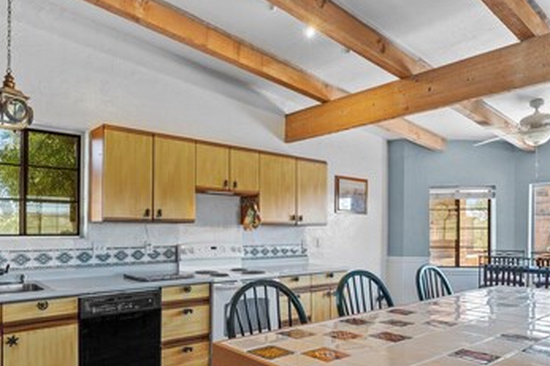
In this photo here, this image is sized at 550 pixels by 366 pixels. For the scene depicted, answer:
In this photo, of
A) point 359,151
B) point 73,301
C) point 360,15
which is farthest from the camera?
point 359,151

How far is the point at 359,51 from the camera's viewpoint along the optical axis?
3.42m

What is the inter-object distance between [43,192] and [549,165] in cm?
649

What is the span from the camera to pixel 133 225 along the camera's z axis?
3.68 m

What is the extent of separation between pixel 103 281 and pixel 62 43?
1969 mm

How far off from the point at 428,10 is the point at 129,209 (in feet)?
8.73

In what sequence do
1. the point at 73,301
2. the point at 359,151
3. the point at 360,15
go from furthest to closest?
the point at 359,151
the point at 360,15
the point at 73,301

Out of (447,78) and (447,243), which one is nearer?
(447,78)

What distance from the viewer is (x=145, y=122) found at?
387cm

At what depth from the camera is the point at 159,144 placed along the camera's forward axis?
358 cm

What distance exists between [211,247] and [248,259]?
20.8 inches

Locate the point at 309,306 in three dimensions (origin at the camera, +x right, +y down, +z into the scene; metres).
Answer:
(0.34, 1.27, 4.21)

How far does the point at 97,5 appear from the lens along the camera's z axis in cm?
304

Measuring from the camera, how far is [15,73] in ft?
10.4

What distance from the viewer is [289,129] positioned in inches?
198

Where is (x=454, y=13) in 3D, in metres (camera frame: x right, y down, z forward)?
(1.24, -1.17, 3.26)

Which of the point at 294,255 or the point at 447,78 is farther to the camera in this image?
the point at 294,255

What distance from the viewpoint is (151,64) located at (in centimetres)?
397

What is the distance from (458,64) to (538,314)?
2.30m

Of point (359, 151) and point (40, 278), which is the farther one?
point (359, 151)

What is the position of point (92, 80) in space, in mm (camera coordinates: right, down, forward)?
(-1569, -863, 3586)

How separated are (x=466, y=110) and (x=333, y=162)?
1724mm

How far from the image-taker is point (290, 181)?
4637 mm
